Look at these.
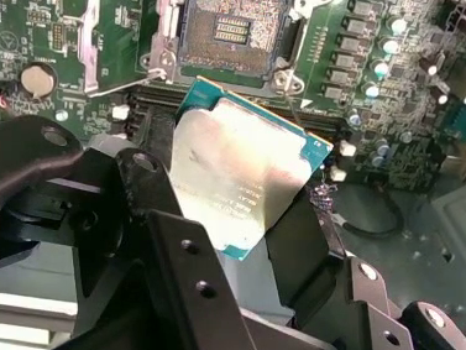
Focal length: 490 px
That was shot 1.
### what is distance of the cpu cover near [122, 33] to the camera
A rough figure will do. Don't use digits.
twenty-nine centimetres

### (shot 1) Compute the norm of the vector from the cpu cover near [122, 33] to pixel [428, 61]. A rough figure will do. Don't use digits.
eighteen centimetres

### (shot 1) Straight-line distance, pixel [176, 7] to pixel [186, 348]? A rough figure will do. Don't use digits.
twenty-four centimetres

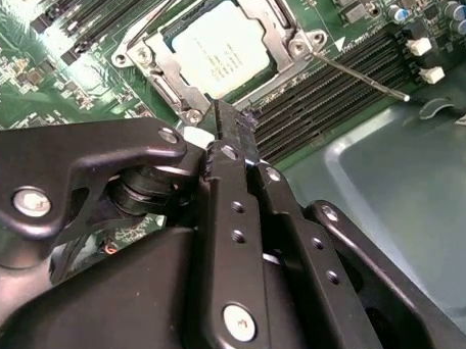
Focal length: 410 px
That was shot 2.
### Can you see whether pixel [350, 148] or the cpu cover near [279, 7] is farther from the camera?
pixel [350, 148]

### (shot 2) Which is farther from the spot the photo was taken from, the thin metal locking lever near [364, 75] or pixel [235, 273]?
the thin metal locking lever near [364, 75]

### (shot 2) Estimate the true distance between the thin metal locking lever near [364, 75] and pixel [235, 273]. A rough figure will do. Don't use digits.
nineteen centimetres

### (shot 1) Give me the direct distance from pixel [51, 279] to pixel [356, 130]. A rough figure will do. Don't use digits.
twenty centimetres

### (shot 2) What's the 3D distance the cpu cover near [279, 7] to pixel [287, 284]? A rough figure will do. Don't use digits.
sixteen centimetres

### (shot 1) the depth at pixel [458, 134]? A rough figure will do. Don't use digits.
thirty-three centimetres

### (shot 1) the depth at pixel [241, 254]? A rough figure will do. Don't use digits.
sixteen centimetres

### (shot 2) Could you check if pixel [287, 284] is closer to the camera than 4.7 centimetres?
no

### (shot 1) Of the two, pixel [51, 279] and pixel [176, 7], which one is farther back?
pixel [176, 7]

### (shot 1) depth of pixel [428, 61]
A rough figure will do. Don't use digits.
thirty centimetres

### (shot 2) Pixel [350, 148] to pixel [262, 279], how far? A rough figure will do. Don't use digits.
nineteen centimetres

